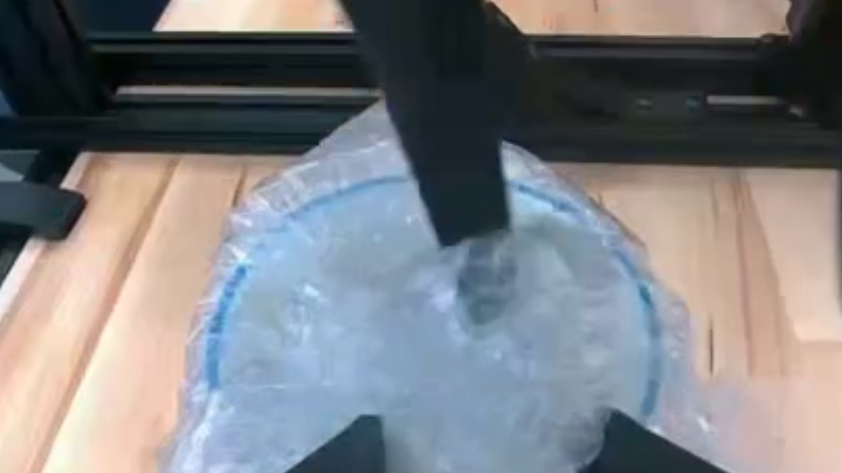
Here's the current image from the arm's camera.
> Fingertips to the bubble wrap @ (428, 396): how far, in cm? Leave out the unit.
1.2
